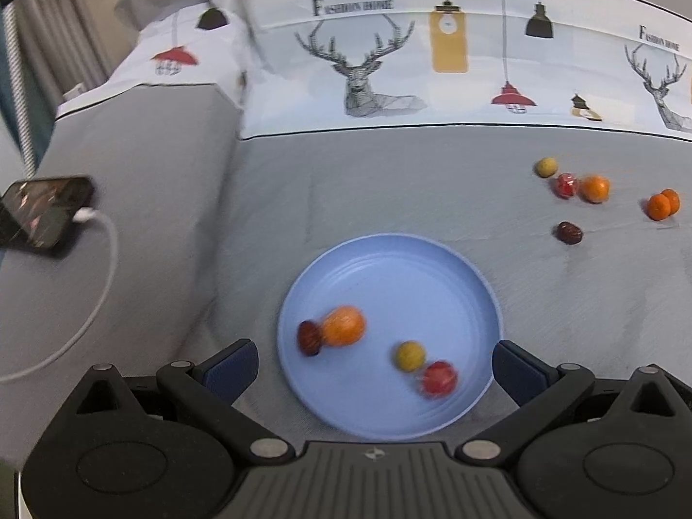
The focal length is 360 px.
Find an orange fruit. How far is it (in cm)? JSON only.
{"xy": [343, 326], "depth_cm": 30.3}
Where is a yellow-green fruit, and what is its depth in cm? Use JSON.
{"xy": [411, 355], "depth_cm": 29.7}
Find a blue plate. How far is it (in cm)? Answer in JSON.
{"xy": [413, 289], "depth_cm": 34.7}
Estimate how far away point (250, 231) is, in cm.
40.1
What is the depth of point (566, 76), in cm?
52.9
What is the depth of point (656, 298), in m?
0.328
